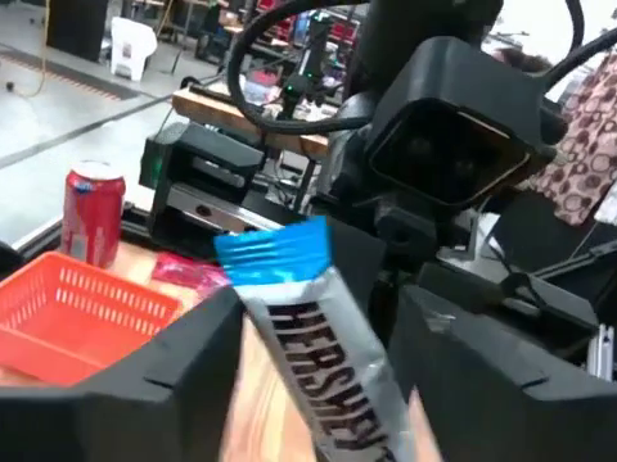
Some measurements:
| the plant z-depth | Plant not visible. |
| sensor-to-bar distance | 0.3 ft. |
| orange basket in view | Y. |
| depth order the surface at (289, 291) vs the surface at (122, 291) - farther | The surface at (122, 291). |
